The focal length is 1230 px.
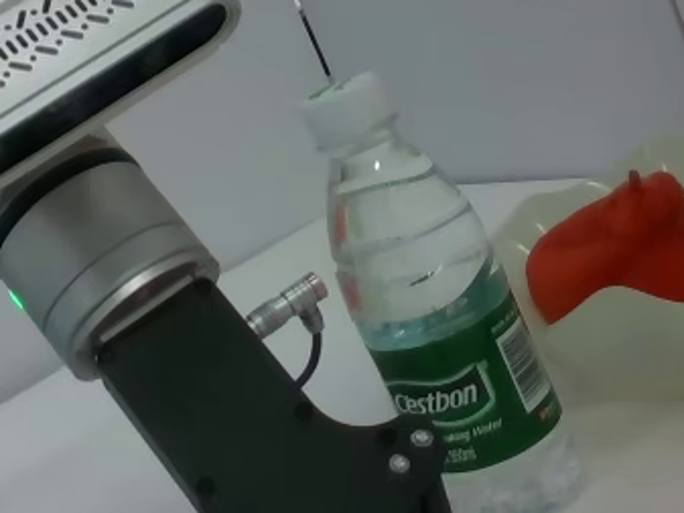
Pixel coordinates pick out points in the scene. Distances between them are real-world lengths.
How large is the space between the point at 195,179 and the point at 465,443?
624mm

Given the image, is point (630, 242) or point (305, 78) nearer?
point (630, 242)

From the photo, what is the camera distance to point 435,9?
923mm

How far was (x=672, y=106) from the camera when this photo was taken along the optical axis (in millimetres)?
778

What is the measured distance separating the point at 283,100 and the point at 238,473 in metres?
0.778

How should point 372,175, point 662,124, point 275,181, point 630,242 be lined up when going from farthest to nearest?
point 275,181 > point 662,124 > point 630,242 > point 372,175

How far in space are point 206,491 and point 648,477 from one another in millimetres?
209

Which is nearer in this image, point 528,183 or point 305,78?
point 528,183

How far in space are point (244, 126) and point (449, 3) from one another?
244 millimetres

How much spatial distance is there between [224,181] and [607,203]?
0.533 metres

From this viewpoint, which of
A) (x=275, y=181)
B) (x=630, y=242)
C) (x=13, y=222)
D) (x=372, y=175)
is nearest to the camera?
(x=13, y=222)

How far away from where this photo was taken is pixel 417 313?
0.455 meters

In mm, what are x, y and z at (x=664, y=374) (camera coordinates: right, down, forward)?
(129, 47, 514)

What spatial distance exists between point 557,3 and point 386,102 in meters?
0.393

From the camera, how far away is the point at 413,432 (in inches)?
13.30

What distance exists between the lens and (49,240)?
35.0 cm

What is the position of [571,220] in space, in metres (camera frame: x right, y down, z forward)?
(0.109, -0.018, 0.603)

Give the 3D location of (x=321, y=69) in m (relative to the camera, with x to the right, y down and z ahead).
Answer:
(-0.018, -0.168, 1.101)

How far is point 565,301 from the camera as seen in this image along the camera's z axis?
22.68 inches

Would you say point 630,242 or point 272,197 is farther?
point 272,197

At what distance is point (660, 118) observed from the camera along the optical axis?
794 millimetres

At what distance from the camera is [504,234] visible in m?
0.651

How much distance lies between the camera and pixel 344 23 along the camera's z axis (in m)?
1.036
